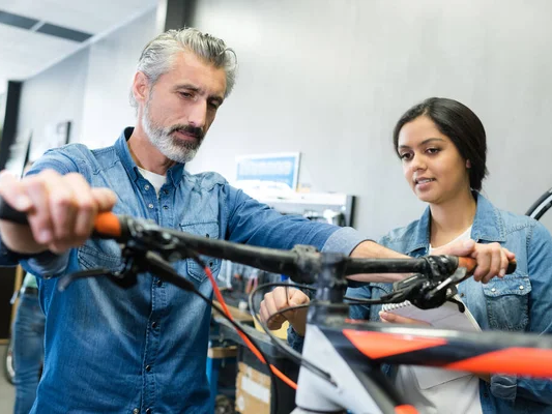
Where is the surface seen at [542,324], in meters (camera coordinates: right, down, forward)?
(0.68, 0.30, 1.32)

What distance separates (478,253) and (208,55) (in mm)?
768

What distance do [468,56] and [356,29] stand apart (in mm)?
938

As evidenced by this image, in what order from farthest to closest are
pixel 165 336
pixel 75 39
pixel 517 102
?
pixel 75 39, pixel 517 102, pixel 165 336

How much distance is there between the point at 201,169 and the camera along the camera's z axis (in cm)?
484

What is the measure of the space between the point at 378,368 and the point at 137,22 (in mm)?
6193

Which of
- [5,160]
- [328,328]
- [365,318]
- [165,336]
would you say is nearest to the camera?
[328,328]

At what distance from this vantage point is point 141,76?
1.33 meters

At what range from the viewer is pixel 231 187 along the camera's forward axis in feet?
4.30

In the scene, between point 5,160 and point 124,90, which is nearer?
point 124,90

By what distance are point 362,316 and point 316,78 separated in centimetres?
245

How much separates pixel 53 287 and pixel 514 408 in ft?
3.71

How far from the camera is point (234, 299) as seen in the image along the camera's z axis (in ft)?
11.8

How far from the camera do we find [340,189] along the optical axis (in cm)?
328

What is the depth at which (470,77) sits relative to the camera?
8.23 ft

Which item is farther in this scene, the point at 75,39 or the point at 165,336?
the point at 75,39

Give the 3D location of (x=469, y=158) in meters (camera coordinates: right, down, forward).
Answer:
(0.58, -0.14, 1.56)

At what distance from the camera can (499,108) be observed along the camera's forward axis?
2.37 meters

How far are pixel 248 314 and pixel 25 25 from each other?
5.46 m

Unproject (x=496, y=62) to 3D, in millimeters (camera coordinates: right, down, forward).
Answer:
(1022, -669, 2401)

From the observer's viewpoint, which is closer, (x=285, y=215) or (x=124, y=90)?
(x=285, y=215)

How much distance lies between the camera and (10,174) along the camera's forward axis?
0.60m

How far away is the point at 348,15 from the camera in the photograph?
3357 millimetres
